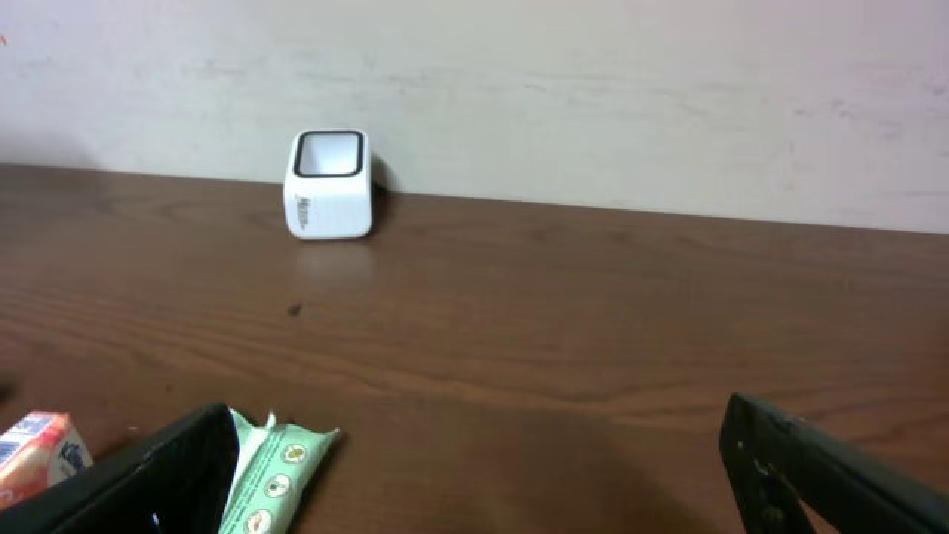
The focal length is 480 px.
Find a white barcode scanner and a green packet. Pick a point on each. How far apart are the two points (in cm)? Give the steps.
White barcode scanner: pixel (328, 183), depth: about 48.7 cm
Green packet: pixel (282, 450), depth: about 25.5 cm
Offset in the image plane: about 18.7 cm
Depth offset = 48.7 - 25.5 = 23.2 cm
Distance = sqrt(offset in the image plane^2 + depth offset^2) = sqrt(18.7^2 + 23.2^2) = 29.8 cm
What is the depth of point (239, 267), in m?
0.463
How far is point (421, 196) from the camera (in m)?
0.623
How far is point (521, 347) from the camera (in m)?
0.372
